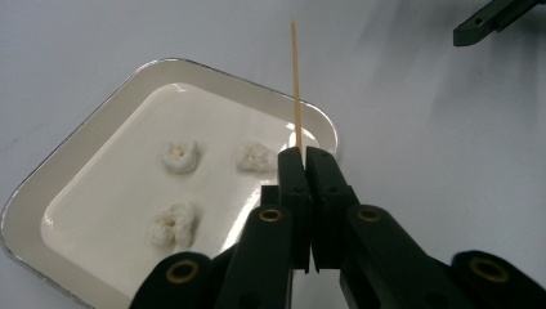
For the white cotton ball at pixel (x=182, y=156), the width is 2.0 centimetres.
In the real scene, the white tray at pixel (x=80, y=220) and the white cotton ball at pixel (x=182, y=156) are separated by 6.8 centimetres, point to point.
